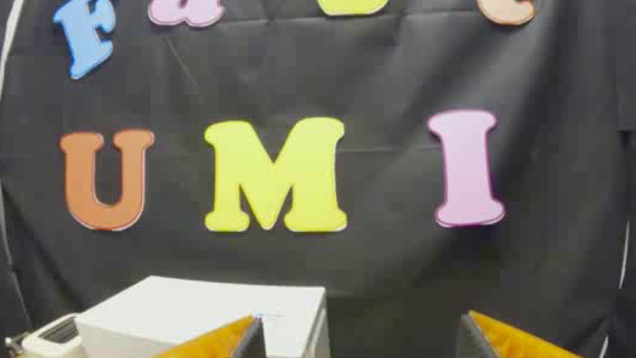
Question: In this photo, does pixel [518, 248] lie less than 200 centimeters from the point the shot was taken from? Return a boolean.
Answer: True

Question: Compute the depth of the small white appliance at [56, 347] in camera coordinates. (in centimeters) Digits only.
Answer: 55.6

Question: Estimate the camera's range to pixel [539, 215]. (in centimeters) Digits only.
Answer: 84.9

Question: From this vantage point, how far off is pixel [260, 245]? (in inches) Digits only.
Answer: 37.7

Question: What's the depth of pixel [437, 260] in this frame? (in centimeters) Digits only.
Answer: 88.9

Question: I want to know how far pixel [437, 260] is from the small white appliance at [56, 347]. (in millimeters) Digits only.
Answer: 885

